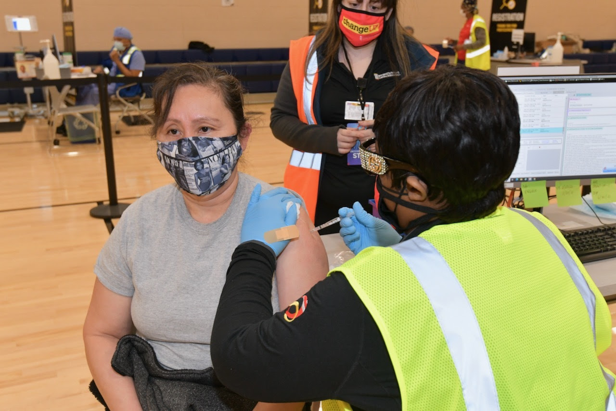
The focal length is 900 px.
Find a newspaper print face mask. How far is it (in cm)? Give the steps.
Position in the image: (200, 161)
Edges: (160, 163), (237, 160)
Size in pixels = √((237 − 160)² + (163 − 160)²) = 77 px
True size ≈ 15.4 cm
Depth = focal length × true size ÷ size in pixels = 900 × 15.4 ÷ 77 = 180.0 cm
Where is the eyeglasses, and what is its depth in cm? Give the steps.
Position in the image: (378, 160)
Edges: (359, 153), (414, 173)
Size in pixels = √((414 − 359)² + (173 − 153)²) = 59 px
True size ≈ 9.6 cm
Depth = focal length × true size ÷ size in pixels = 900 × 9.6 ÷ 59 = 146.4 cm
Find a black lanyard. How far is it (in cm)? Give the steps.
Position in the image: (359, 83)
Edges: (343, 42), (365, 119)
Size in pixels = √((365 − 343)² + (119 − 42)²) = 80 px
True size ≈ 21.6 cm
Depth = focal length × true size ÷ size in pixels = 900 × 21.6 ÷ 80 = 243.0 cm
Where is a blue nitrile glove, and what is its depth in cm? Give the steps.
Position in the image: (269, 215)
Edges: (243, 242), (287, 189)
Size in pixels = √((287 − 243)² + (242 − 189)²) = 69 px
True size ≈ 12.7 cm
Depth = focal length × true size ÷ size in pixels = 900 × 12.7 ÷ 69 = 165.7 cm
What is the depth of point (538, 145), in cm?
227.1
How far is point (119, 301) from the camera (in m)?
1.807
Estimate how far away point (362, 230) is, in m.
1.849
